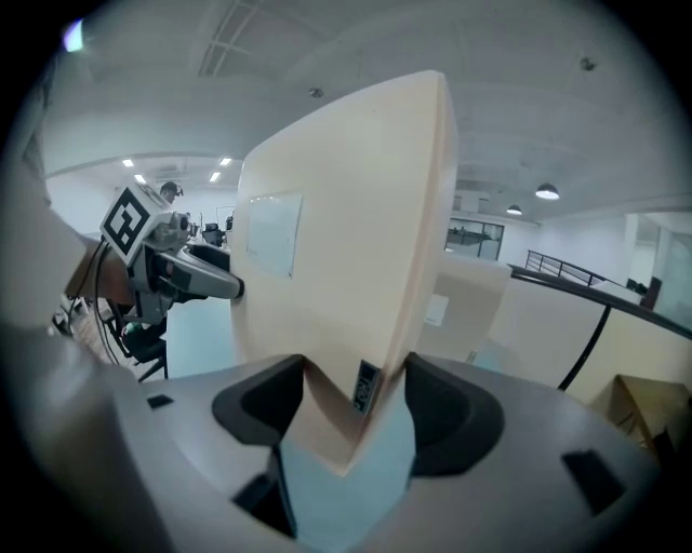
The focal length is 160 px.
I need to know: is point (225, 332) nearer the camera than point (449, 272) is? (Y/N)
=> N
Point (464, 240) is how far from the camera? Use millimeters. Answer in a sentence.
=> Relative to the camera, point (464, 240) sits at a depth of 6172 millimeters.
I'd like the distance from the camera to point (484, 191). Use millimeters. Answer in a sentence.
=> Point (484, 191) is at a depth of 4444 millimeters.
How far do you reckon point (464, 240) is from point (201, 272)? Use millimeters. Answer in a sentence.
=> Going straight from point (464, 240) to point (201, 272) covers 7940 millimeters.
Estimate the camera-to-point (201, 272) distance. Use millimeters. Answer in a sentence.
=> From where the picture was taken, point (201, 272) is about 126 millimeters away.
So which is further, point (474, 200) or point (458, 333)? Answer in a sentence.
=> Seen from the camera, of point (474, 200) and point (458, 333) the further one is point (474, 200).
